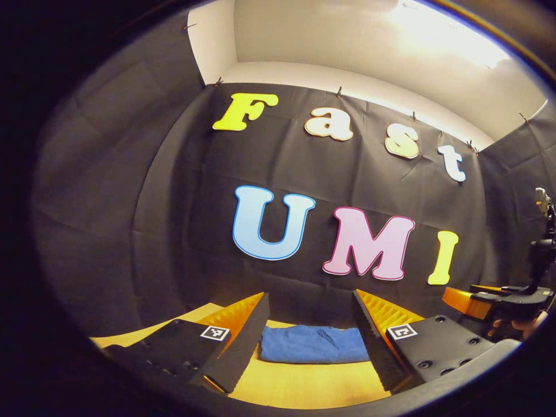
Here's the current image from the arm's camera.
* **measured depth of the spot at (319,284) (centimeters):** 59.0
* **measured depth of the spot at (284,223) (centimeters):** 64.2
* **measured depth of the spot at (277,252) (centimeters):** 62.4
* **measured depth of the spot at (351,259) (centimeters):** 58.4
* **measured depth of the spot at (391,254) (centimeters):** 55.9
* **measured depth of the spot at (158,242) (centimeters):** 66.9
